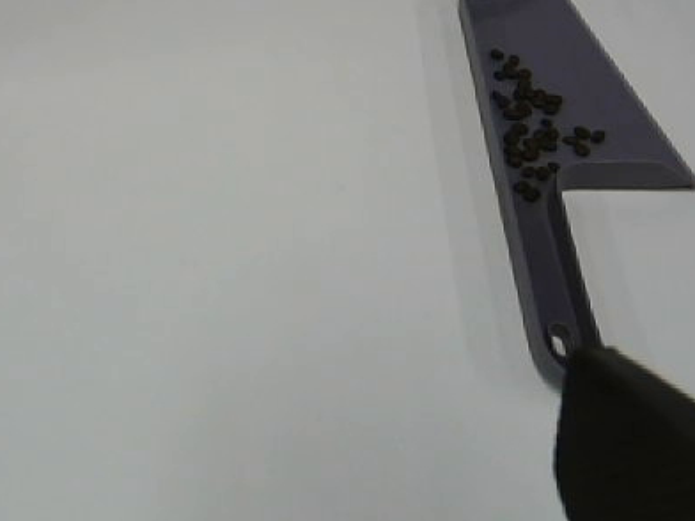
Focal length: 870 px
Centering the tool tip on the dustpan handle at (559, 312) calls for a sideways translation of 15.4 cm to the right.
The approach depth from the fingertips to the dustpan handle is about 28.7 cm.
